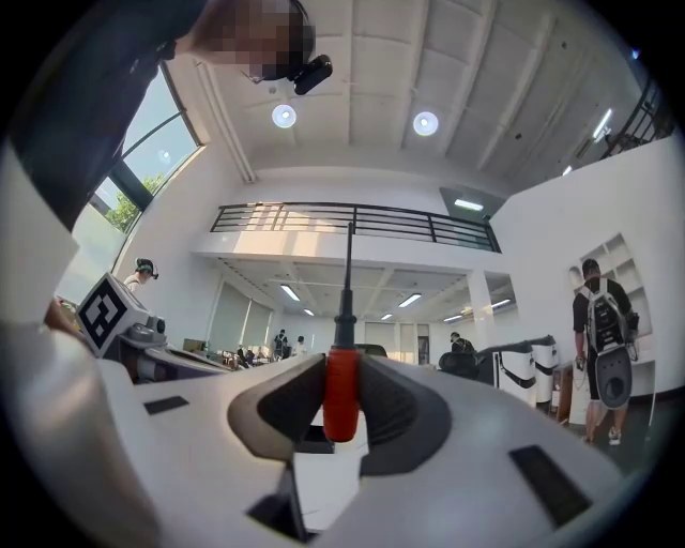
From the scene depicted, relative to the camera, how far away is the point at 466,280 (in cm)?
324.4

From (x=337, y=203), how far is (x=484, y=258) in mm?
3081

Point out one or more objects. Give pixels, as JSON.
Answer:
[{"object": "screwdriver", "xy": [340, 391]}]

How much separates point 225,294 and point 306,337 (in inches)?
137.54

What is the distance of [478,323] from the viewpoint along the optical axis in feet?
6.95

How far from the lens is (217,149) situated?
2.64 m

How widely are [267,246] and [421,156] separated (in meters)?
4.79

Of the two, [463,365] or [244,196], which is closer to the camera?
[463,365]

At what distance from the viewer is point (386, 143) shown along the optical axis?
393.2 cm

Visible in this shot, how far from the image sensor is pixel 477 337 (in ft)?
6.78

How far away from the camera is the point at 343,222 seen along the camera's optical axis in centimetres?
302.8

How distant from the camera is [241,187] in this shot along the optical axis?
3764 millimetres

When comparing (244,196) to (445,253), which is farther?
(244,196)

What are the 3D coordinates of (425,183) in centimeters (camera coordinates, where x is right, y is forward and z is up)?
(216.5, 371.5, 242.0)

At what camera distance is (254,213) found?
321.7 cm

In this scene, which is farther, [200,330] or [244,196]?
[244,196]

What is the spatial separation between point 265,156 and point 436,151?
16.715ft

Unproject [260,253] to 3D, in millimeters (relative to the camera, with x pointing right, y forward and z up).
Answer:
(-1425, 2542, 352)
